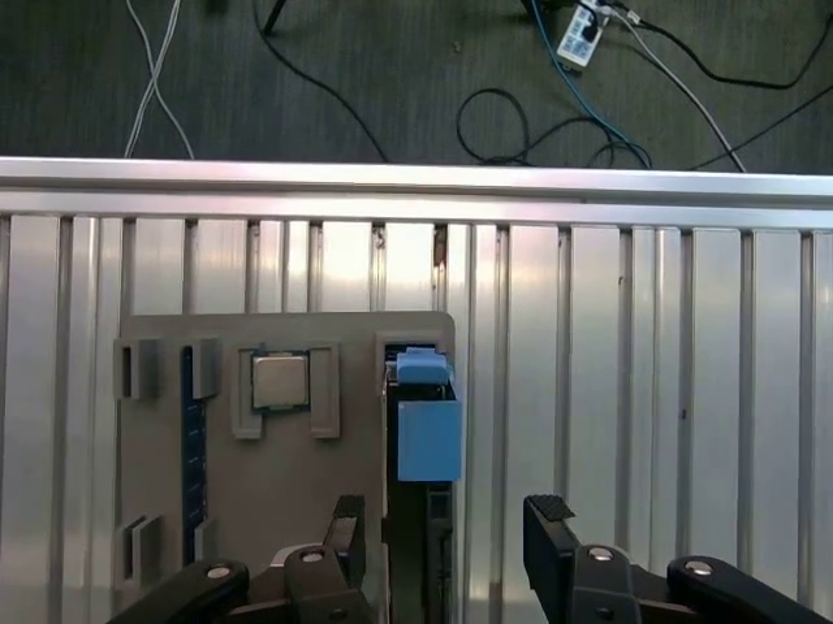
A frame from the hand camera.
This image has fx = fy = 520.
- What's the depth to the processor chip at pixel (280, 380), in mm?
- Around 310 mm.
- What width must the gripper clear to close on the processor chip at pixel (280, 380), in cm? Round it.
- Maybe 3 cm.
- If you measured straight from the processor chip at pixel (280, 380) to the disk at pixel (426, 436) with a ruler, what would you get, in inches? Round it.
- That's roughly 6 in.
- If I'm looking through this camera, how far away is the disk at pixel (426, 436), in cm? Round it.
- Somewhere near 17 cm.
